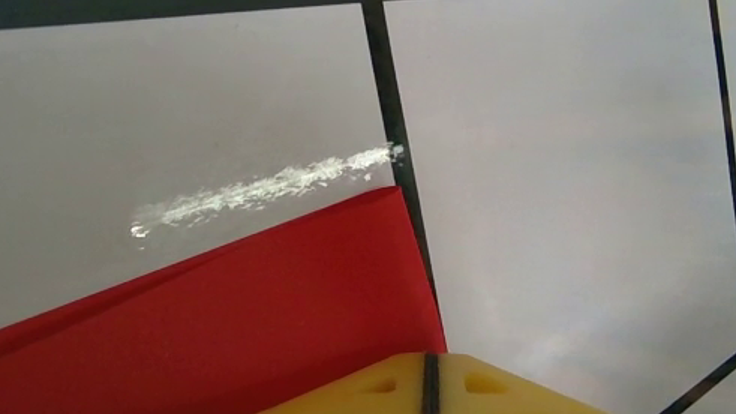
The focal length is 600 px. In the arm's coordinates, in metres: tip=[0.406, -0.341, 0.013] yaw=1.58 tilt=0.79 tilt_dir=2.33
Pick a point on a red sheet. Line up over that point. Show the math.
Red sheet: pixel (74, 402)
Spot straight below the gripper: (418, 375)
Offset right in the image ≈ -0.049 m
Offset up in the image ≈ 0.004 m
Image right, in the arm's axes = (cos(yaw), sin(yaw)) = (cos(1.58), sin(1.58)) = (-0.009, 1.000)
Image up, in the arm's axes = (-sin(yaw), cos(yaw)) = (-1.000, -0.009)
Move = offset right × image right + offset up × image up = -0.049 × (-0.009, 1.000) + 0.004 × (-1.000, -0.009) = (-0.004, -0.049) m
Target = tip + move = (0.406, -0.341) + (-0.004, -0.049) = (0.402, -0.390) m
Length of the move = √((-0.004)² + (-0.049)²) = 0.049 m
Lined up before the move (within 0.02 m)? 0.049 ≥ 0.02, so no
